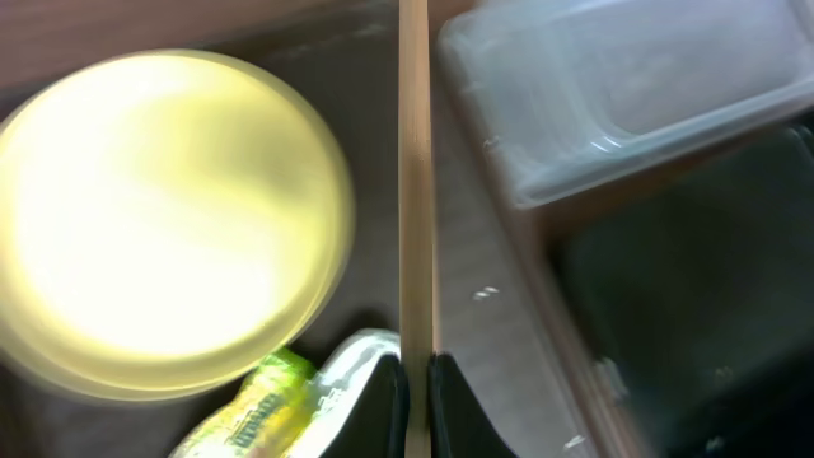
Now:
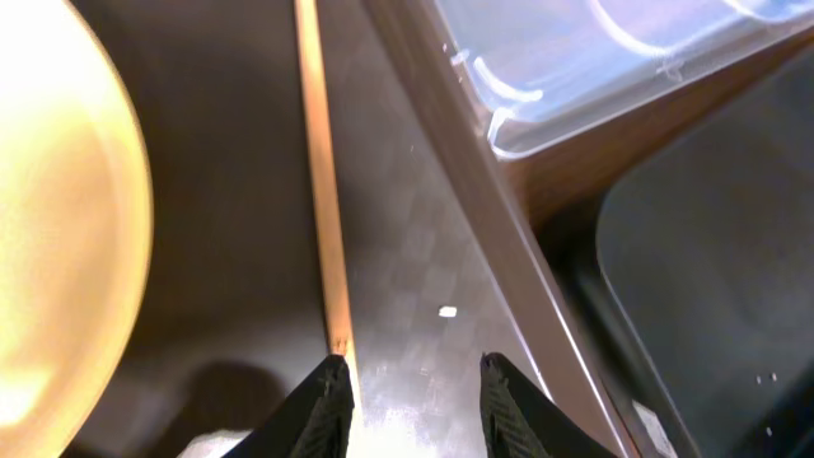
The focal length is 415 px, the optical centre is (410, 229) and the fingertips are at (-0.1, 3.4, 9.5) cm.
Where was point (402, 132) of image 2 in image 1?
[462, 190]
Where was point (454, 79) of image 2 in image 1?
[494, 160]
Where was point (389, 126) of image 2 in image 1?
[456, 185]
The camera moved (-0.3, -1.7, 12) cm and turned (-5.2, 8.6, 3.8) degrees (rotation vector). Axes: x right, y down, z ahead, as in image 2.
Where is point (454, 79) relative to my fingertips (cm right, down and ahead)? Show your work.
Match in image 1: (494, 160)
Lens distortion: small
Without the rotation = (494, 160) rotated by (5.2, -8.6, -3.8) degrees = (426, 119)
Parallax in y = 119 - 79 = 40 px
Pixels from centre = 119 - 229 = -110 px
Depth = (focal length × move down - pixels from centre × move ahead) / parallax = (415 × (-1.7) - (-110) × 12) / 40 = (-705.5 - (-1320)) / 40 = 614.5 / 40 = 15.4 cm
Right of the camera = (x - centre x) × depth / focal length = (454 - 410) × 15.4 / 415 = 1.6 cm
Down from the camera = (y - centre y) × depth / focal length = (79 - 229) × 15.4 / 415 = -5.6 cm
Offset = (right, down, depth) - fingertips = (1.6, -5.6, 15.4) - (-0.1, 3.4, 9.5) = (1.7, -9.0, 5.9) cm
Between the fingers? no
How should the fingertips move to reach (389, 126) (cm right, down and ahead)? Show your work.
Match in image 1: (456, 185)
Lens distortion: small
Without the rotation = (456, 185) rotated by (5.2, -8.6, -3.8) degrees = (389, 146)
Parallax in y = 146 - 126 = 20 px
Pixels from centre = 146 - 229 = -83 px
Depth = (focal length × move down - pixels from centre × move ahead) / parallax = (415 × (-1.7) - (-83) × 12) / 20 = (-705.5 - (-996)) / 20 = 290.5 / 20 = 14.5 cm
Right of the camera = (x - centre x) × depth / focal length = (389 - 410) × 14.5 / 415 = -0.7 cm
Down from the camera = (y - centre y) × depth / focal length = (126 - 229) × 14.5 / 415 = -3.6 cm
Offset = (right, down, depth) - fingertips = (-0.7, -3.6, 14.5) - (-0.1, 3.4, 9.5) = (-0.6, -7.0, 5.0) cm
Between the fingers? no
